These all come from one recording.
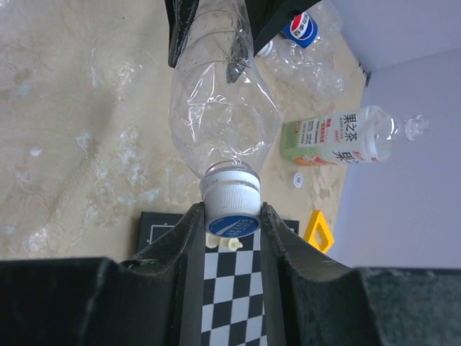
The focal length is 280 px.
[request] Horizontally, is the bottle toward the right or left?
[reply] Right.
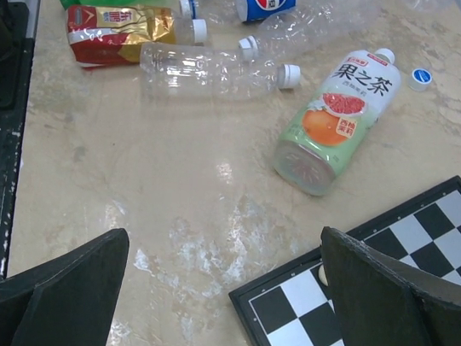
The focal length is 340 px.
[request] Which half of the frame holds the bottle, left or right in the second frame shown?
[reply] Right.
